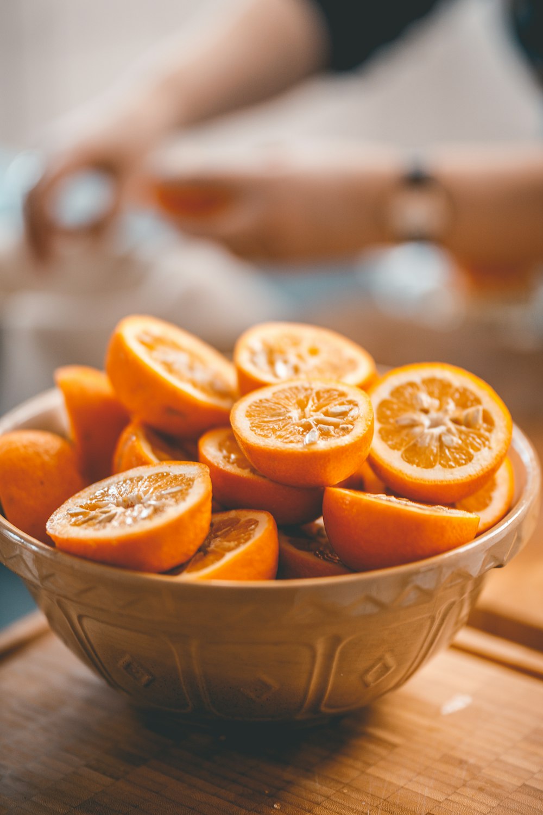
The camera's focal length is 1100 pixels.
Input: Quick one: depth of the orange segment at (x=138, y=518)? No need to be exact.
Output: ~0.46 m
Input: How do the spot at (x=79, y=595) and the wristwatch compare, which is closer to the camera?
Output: The spot at (x=79, y=595)
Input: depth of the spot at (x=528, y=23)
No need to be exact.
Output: ~0.79 m
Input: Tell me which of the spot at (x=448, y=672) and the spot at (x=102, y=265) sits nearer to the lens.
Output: The spot at (x=448, y=672)
